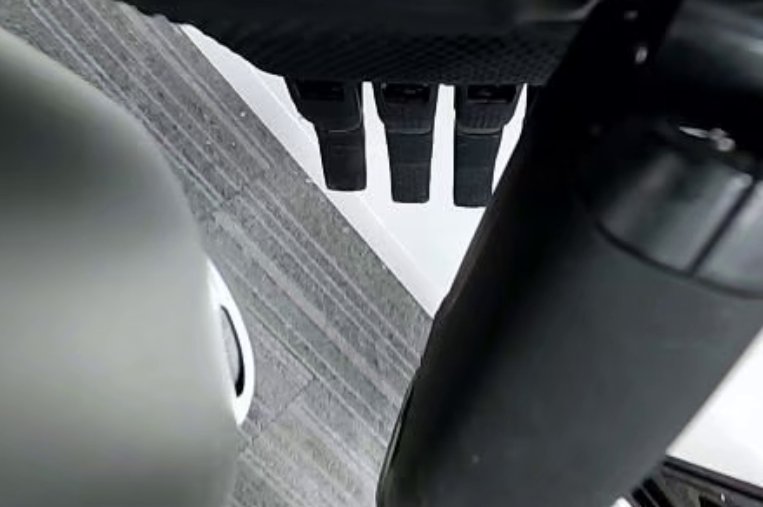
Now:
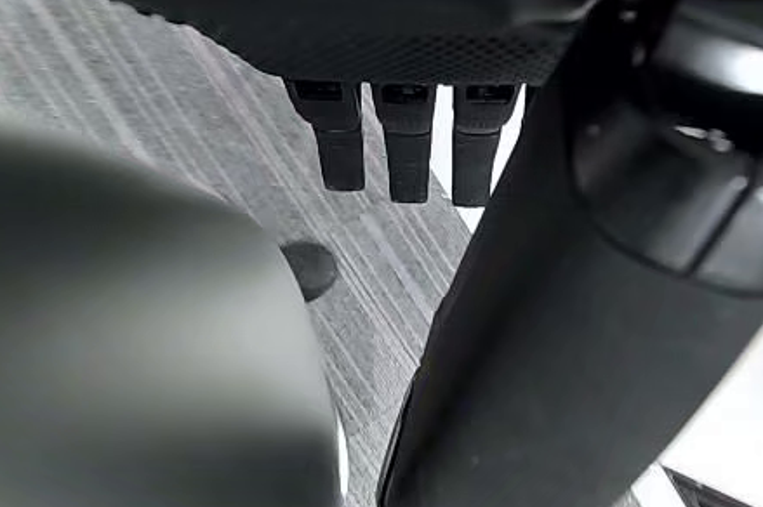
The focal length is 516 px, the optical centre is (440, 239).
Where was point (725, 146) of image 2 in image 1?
on the gripper
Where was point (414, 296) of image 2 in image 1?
[287, 293]
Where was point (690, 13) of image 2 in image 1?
on the gripper
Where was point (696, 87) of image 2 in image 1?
on the gripper
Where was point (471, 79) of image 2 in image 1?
on the gripper
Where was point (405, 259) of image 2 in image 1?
[272, 256]
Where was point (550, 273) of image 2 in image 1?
on the gripper
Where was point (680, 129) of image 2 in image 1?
on the gripper
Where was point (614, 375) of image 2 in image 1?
on the gripper
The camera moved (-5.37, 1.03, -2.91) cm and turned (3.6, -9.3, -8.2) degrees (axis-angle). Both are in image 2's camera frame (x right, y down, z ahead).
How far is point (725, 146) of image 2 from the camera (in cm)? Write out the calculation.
Match in image 1: it moves with the camera, so can't triangulate
Depth ≈ 4.0 cm
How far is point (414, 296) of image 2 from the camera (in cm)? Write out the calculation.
Match in image 1: (287, 293)
Lens distortion: small
Corrected for the turn = (287, 293) rotated by (-3.6, 9.3, 8.2) degrees = (366, 308)
Parallax in x = 366 - 414 = -48 px
Pixels from centre = 366 - 440 = -74 px
Depth = (focal length * move right - pixels from centre * move ahead) / parallax = (516 * (-5.37) - (-74) * (-2.91)) / (-48) = (-2770.92 - 215.34) / (-48) = -2986.26 / (-48) = 62.2 cm
